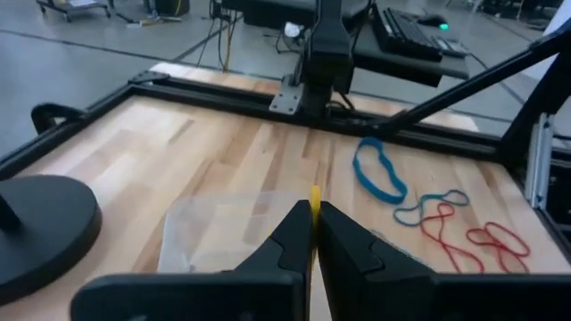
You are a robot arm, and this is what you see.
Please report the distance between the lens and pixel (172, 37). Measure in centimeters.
About 332.7 centimetres from the camera.
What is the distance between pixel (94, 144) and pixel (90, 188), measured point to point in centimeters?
Roughly 13.8 centimetres in a straight line.
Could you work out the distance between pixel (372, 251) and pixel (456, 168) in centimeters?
~50.4 centimetres
